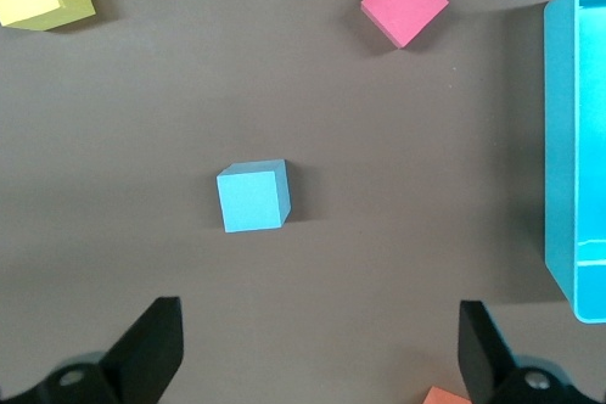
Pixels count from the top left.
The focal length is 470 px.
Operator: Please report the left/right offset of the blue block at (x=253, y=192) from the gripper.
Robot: Left: 3.5in
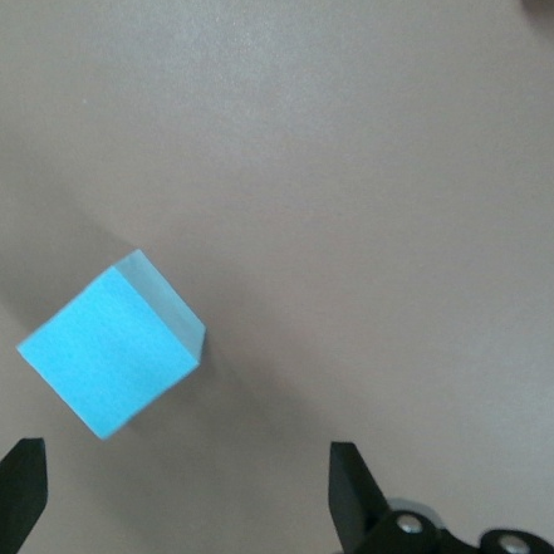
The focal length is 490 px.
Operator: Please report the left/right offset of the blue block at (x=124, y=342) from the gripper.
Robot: Left: 1.3in
